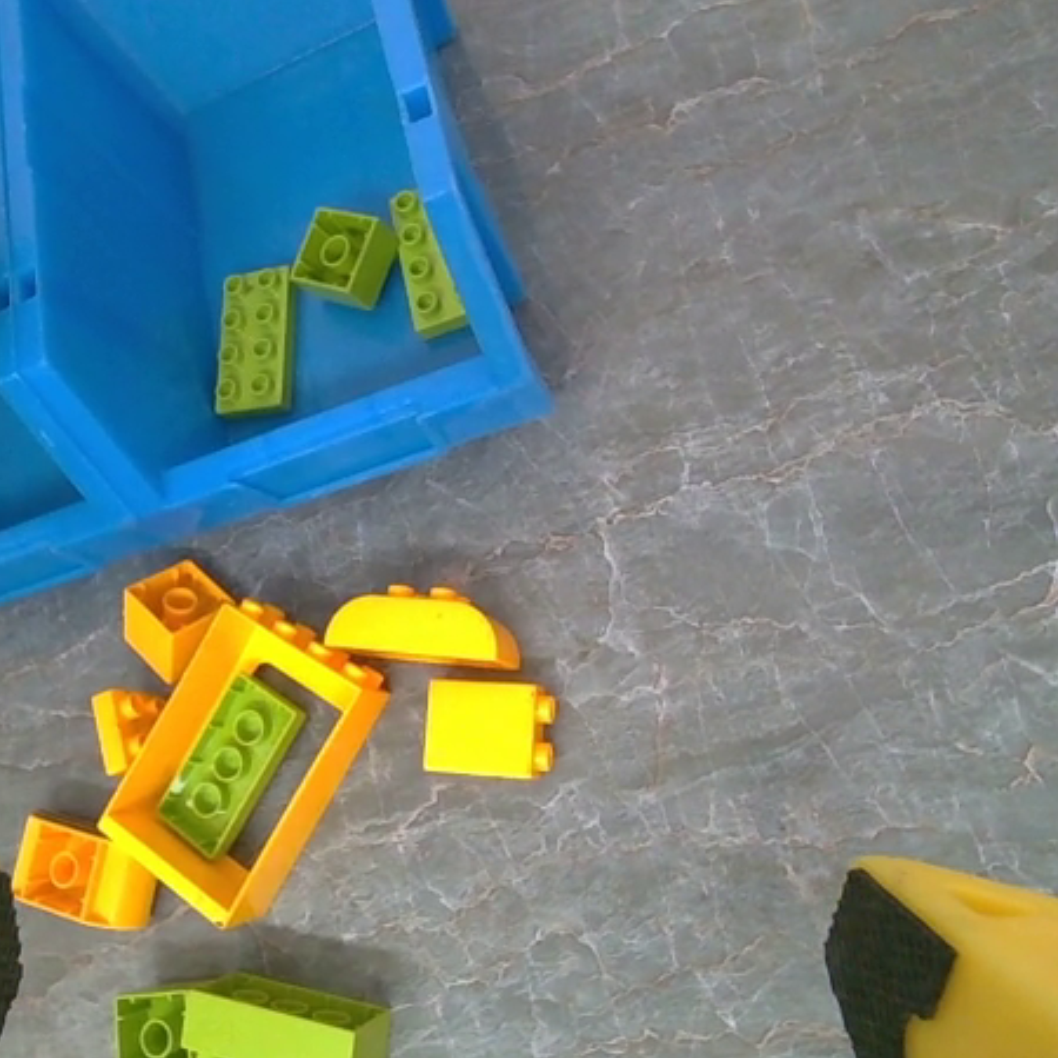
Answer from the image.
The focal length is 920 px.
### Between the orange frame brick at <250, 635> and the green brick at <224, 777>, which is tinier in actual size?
The green brick.

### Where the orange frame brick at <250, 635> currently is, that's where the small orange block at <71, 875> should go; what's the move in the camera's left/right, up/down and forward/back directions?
Right by 2.9 inches, up by 3.8 inches, back by 0.4 inches.

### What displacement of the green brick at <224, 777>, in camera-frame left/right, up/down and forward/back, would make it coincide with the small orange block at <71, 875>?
Left by 2.5 inches, down by 1.6 inches, forward by 0.4 inches.

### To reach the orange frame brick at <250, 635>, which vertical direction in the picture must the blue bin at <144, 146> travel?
Down.

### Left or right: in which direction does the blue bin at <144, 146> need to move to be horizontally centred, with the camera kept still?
Right.

